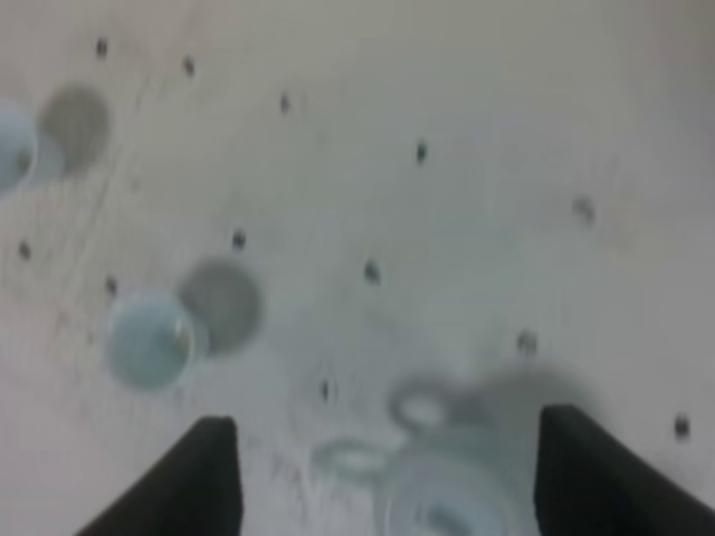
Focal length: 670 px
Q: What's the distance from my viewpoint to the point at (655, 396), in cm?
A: ~30.8cm
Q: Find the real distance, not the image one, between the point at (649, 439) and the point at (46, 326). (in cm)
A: ~35.1cm
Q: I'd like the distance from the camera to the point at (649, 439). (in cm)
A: ~30.8cm
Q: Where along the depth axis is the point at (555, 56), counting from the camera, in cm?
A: ~32.9cm
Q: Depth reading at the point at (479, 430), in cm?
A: ~33.5cm
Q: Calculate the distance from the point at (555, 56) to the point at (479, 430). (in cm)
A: ~18.6cm
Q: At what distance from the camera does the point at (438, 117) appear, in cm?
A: ~34.7cm
